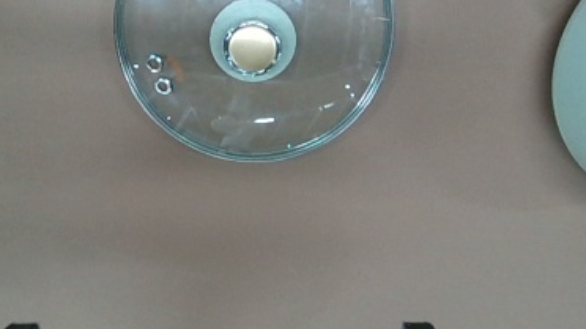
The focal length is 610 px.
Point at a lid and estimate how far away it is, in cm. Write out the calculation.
Pixel: (254, 13)
Edges: (115, 23), (391, 23)
Size in the image = 391 - 115 = 276 px
True size ~ 23.7 cm
Distance from the camera = focal length * true size / size in the image = 610 * 23.7 / 276 = 52.4 cm
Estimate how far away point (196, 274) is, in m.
0.606
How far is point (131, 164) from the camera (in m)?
0.566
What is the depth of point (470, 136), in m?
0.564
